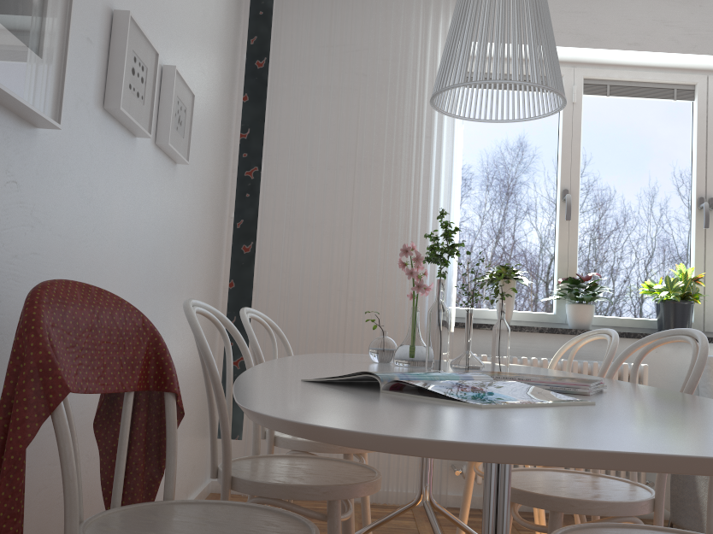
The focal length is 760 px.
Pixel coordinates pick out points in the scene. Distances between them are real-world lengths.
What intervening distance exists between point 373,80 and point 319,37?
36 centimetres

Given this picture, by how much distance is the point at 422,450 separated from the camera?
2.28 feet

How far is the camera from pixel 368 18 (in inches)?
158

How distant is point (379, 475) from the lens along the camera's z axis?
1844 millimetres

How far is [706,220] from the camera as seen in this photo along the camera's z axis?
4.12 metres

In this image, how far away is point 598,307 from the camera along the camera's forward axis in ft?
13.8

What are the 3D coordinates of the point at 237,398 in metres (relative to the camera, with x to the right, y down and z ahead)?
(-0.15, 0.16, 0.94)

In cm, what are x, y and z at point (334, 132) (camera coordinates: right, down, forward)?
(-11, -70, 394)

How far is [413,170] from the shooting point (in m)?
3.93

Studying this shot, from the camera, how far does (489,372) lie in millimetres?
1588

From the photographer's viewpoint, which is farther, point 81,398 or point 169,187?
point 169,187

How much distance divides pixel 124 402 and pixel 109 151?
878 millimetres

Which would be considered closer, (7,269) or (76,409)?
(7,269)

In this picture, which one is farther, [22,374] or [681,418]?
[22,374]

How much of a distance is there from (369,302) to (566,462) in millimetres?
3188

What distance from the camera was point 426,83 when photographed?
3.98m

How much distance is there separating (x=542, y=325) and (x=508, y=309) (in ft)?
1.09

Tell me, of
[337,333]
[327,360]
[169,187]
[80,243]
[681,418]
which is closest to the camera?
[681,418]

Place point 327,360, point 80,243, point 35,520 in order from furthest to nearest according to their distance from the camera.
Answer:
1. point 327,360
2. point 80,243
3. point 35,520

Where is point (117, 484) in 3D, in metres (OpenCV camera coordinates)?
(-0.44, 0.40, 1.40)

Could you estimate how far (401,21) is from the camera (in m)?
4.00

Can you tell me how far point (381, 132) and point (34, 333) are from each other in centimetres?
294

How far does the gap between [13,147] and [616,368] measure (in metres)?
1.63
